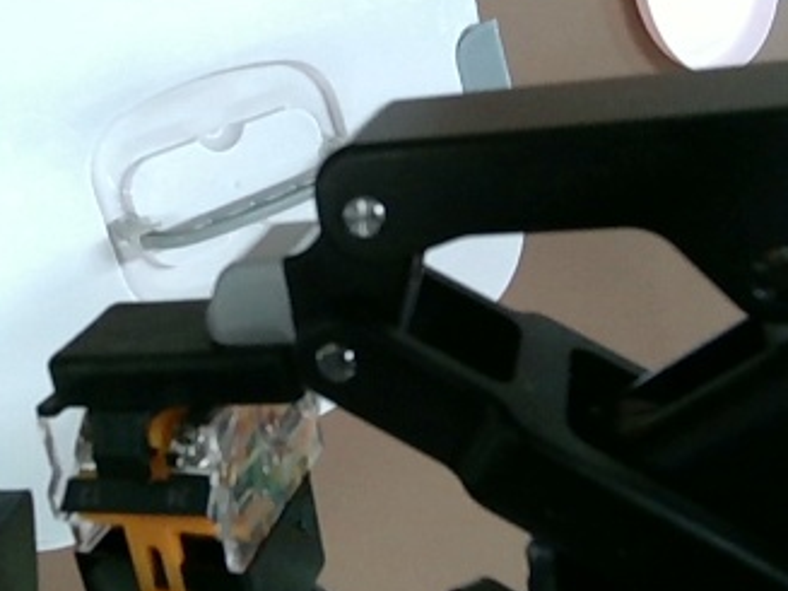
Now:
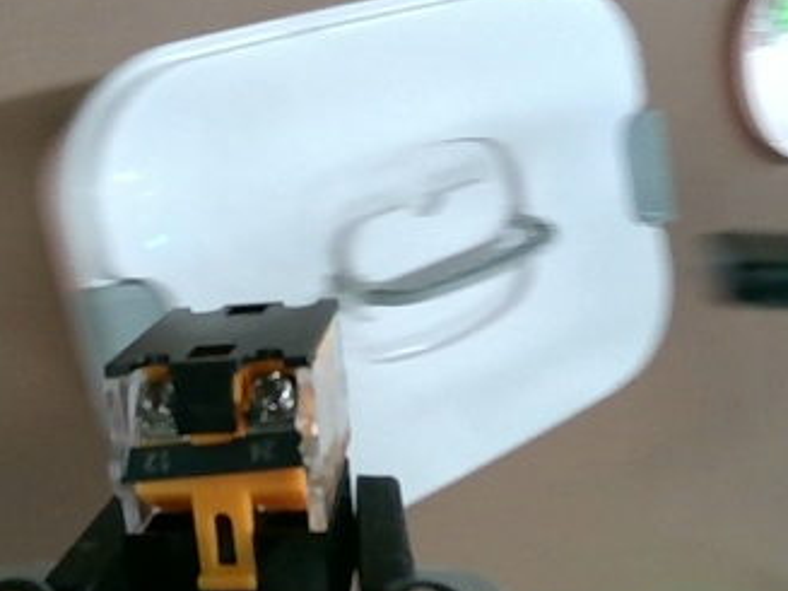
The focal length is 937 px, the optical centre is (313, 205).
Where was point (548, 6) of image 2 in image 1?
out of view
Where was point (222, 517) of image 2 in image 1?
moved
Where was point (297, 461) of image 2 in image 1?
moved
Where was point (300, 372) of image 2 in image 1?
moved
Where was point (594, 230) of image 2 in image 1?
hidden
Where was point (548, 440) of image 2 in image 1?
hidden
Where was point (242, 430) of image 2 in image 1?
moved
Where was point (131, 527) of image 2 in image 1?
on the gripper
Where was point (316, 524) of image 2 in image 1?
moved
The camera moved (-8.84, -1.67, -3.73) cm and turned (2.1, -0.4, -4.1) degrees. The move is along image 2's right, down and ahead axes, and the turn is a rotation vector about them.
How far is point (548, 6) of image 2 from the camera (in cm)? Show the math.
Match in image 1: out of view, so can't triangulate
Depth by eye ~ 47.8 cm
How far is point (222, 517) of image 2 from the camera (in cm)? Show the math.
Match in image 1: it moved, so can't triangulate
Depth by eye ~ 12.5 cm
